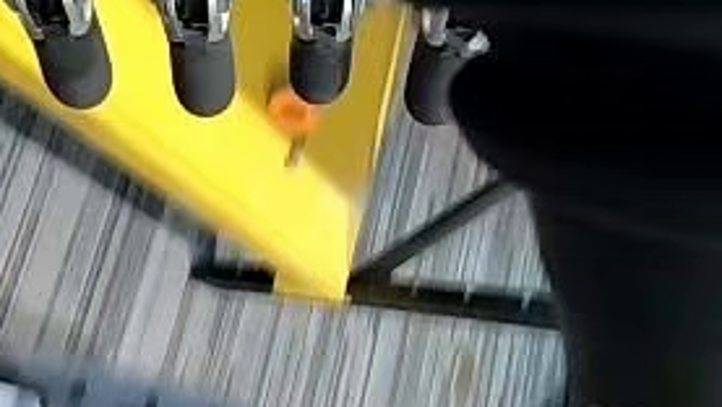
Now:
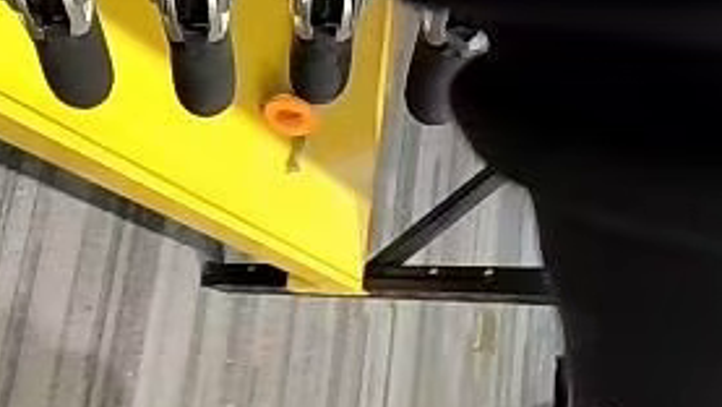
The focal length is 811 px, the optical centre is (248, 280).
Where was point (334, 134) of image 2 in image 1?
[333, 134]
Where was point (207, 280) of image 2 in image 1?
[196, 272]
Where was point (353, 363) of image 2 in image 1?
[328, 379]
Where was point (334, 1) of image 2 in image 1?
on the gripper
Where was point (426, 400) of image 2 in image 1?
out of view
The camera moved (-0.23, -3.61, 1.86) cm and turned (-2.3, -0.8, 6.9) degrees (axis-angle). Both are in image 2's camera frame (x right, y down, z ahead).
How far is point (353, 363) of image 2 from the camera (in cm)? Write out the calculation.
Match in image 1: (328, 379)
Lens distortion: small
Corrected for the turn = (328, 379) rotated by (2.3, 0.8, -6.9) degrees = (348, 335)
Parallax in y = 335 − 363 = -28 px
Pixels from centre = 335 − 280 = 55 px
Depth = (focal length × move down − pixels from centre × move ahead) / parallax = (811 × (-3.61) − 55 × 1.86) / (-28) = (-2927.71 − 102.3) / (-28) = -3030.01 / (-28) = 108.2 cm
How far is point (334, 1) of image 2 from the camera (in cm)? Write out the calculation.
Match in image 1: it moves with the camera, so can't triangulate
Estimated depth ≈ 16.1 cm
